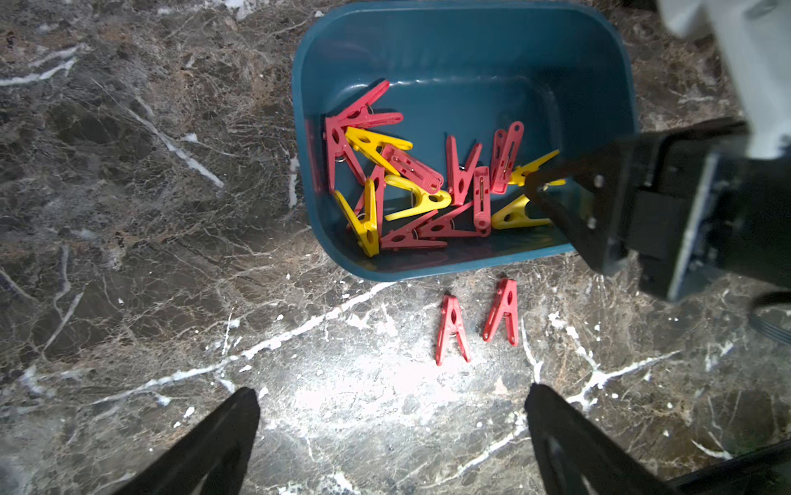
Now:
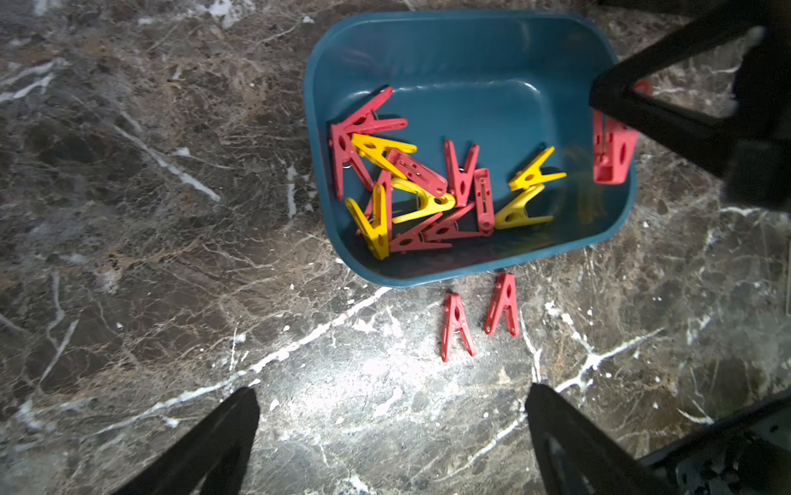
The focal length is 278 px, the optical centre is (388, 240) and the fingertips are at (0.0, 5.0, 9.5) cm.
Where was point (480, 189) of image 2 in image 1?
[478, 187]
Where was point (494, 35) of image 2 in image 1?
[497, 27]
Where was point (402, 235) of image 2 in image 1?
[395, 231]
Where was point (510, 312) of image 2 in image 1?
[510, 319]
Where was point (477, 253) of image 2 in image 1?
[472, 251]
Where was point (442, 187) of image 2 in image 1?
[436, 183]
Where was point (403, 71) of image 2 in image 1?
[401, 65]
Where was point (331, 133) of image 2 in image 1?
[324, 126]
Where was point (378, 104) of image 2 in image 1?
[374, 98]
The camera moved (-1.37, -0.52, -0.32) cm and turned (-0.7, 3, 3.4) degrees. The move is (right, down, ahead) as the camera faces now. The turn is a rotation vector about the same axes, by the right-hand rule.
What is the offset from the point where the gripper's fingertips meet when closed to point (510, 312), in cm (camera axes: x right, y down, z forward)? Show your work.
In image 1: (510, 319)
Lens distortion: small
Corrected for the turn = (510, 319) rotated by (0.7, -3, -3.4) degrees = (497, 307)
Parallax in x = 497 - 510 = -13 px
Pixels from centre = 497 - 388 = 109 px
Depth = (focal length * move right - pixels from centre * move ahead) / parallax = (278 * (-1.37) - 109 * (-0.32)) / (-13) = (-380.86 - (-34.88)) / (-13) = -345.98 / (-13) = 26.6 cm
Right of the camera ~ 11.7 cm
Down from the camera ~ 6.4 cm
From the fingertips = (right, down, depth) - fingertips = (11.7, 6.4, 26.6) - (0.0, 5.0, 9.5) = (11.7, 1.4, 17.1) cm
Between the fingers? no
